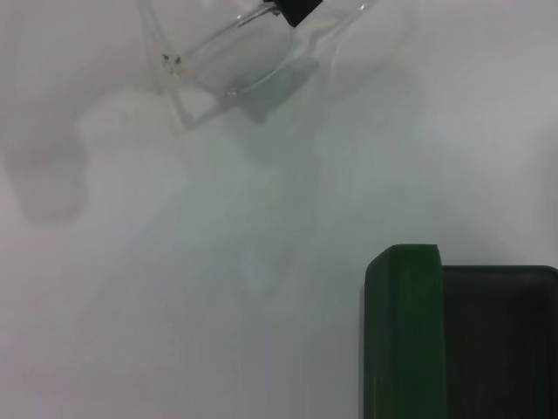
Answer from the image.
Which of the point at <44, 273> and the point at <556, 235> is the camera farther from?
the point at <44, 273>
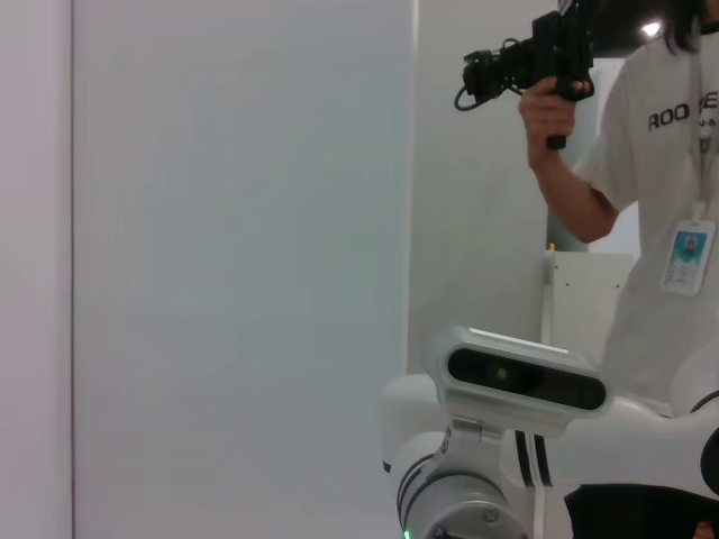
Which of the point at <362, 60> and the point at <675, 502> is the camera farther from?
the point at <675, 502>
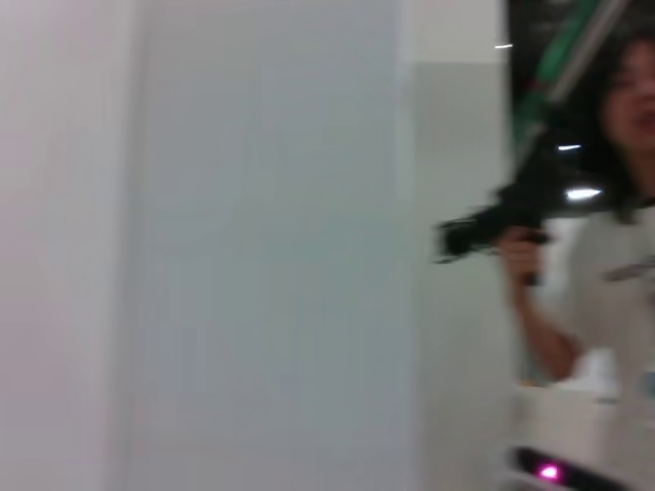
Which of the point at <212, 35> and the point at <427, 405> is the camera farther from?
the point at <427, 405>
